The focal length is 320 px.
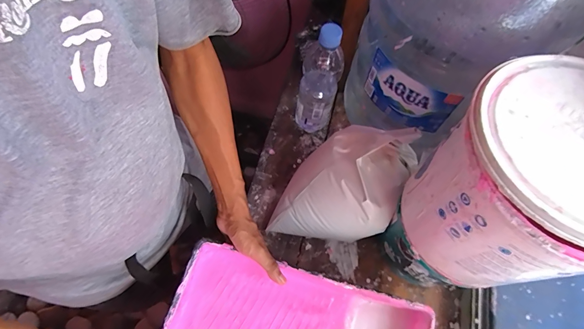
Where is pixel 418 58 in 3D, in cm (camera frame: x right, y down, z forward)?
(16.2, -13.6, 40.9)

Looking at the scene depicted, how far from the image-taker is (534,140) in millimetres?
255

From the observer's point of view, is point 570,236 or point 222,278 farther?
point 222,278

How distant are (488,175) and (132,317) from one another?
49.80 inches

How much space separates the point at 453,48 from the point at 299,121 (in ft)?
1.12

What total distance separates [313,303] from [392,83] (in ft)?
1.14

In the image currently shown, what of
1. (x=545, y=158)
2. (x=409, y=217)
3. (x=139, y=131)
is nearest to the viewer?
(x=545, y=158)

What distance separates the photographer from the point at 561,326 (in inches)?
19.80

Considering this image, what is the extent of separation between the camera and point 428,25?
1.189 feet

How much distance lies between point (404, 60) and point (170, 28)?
0.963ft

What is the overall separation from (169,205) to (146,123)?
121 mm

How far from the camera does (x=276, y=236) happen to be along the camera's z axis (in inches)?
22.37

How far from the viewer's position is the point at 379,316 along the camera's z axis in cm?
49.1

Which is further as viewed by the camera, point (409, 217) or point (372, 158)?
point (372, 158)

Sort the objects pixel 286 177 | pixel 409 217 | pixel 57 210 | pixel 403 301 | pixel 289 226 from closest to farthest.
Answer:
1. pixel 57 210
2. pixel 409 217
3. pixel 403 301
4. pixel 289 226
5. pixel 286 177

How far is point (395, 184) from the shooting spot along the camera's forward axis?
1.616 ft

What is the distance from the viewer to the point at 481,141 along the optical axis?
0.825 ft

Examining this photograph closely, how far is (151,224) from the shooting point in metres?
0.37

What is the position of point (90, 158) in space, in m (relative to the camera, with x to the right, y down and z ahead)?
(-0.165, -0.005, 0.261)

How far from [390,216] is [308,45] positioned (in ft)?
1.40

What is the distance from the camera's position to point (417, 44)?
0.40 metres

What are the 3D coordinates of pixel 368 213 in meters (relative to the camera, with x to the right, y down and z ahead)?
(0.115, 0.074, 0.481)
